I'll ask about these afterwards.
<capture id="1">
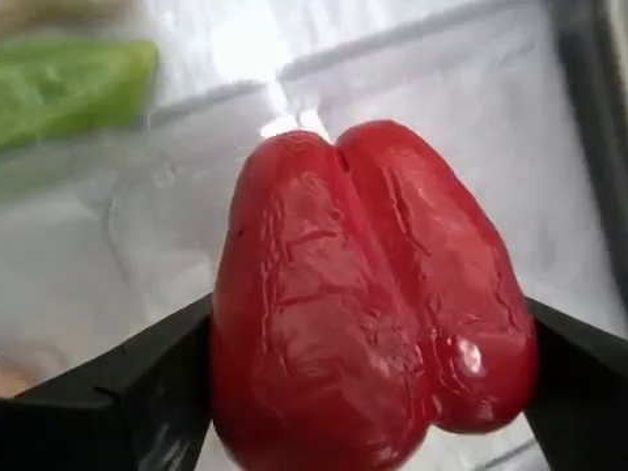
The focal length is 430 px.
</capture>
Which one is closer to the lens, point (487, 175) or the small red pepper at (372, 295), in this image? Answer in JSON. {"estimate": "small red pepper at (372, 295)"}
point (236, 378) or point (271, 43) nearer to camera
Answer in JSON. {"estimate": "point (236, 378)"}
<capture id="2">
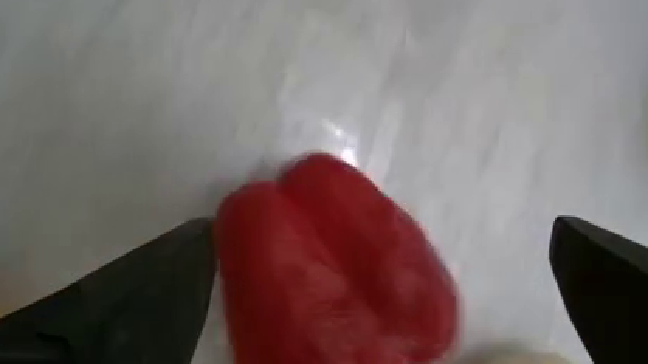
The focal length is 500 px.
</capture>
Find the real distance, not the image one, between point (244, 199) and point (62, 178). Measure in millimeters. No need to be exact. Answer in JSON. {"estimate_mm": 67}
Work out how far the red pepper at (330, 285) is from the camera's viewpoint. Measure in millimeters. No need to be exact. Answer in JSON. {"estimate_mm": 134}
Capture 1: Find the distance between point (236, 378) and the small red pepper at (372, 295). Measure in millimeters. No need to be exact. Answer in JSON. {"estimate_mm": 28}
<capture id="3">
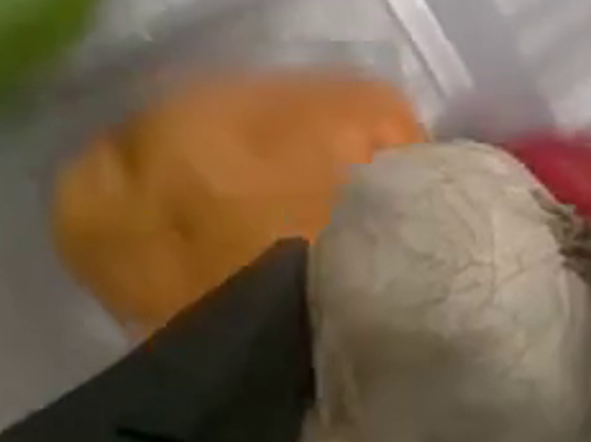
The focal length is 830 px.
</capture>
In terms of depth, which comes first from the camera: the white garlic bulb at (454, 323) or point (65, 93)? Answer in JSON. {"estimate": "white garlic bulb at (454, 323)"}
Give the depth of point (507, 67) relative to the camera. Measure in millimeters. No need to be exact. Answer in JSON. {"estimate_mm": 240}
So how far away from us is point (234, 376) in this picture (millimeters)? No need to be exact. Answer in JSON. {"estimate_mm": 72}
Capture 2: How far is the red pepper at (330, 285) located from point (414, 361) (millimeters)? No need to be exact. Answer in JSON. {"estimate_mm": 29}
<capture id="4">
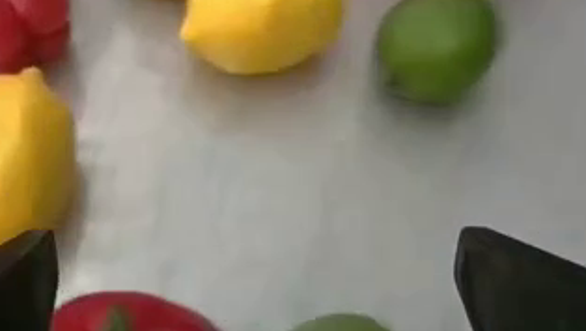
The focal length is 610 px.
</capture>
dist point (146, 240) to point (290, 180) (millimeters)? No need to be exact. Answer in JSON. {"estimate_mm": 61}
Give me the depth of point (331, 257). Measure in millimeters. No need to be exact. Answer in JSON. {"estimate_mm": 228}
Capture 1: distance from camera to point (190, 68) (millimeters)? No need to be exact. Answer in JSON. {"estimate_mm": 199}
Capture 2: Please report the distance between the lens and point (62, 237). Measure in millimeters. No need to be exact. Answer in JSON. {"estimate_mm": 169}
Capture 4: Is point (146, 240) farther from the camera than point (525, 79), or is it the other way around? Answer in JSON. {"estimate": "point (525, 79)"}
